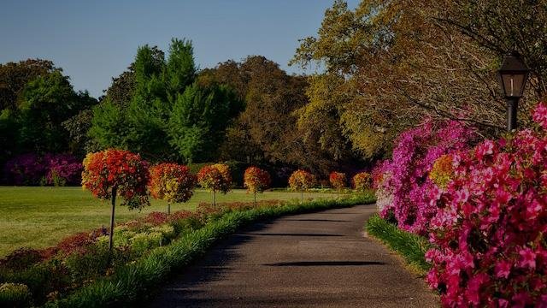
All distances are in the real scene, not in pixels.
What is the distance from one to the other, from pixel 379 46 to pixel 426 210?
1610 centimetres

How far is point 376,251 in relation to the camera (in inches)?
548

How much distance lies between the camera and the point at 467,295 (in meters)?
4.20

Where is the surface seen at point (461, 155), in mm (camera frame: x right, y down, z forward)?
(1703, 12, 5246)

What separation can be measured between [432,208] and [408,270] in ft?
13.1

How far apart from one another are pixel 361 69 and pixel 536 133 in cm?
1446

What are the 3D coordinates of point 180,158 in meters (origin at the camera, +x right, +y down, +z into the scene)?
(-10.25, 0.52, 63.88)

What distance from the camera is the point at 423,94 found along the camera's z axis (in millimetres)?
14391

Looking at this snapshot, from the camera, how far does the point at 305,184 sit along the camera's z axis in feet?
115

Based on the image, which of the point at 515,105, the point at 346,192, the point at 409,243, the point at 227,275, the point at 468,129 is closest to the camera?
the point at 515,105

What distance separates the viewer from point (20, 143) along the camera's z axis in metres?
60.9

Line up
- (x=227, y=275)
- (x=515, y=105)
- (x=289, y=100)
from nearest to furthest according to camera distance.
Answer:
(x=515, y=105)
(x=227, y=275)
(x=289, y=100)

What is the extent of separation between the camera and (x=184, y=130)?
60125 mm

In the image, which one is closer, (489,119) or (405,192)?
(489,119)

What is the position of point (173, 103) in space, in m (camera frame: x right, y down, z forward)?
(-10.89, -5.47, 63.19)

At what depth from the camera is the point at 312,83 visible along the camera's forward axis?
3572 centimetres

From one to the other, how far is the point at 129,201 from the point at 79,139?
2038 inches

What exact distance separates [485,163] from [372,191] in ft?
138

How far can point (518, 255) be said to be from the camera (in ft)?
13.5

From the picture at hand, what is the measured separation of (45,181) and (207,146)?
53.2 feet

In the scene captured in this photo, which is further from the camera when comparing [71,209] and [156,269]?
[71,209]

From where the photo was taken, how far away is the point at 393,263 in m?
11.9
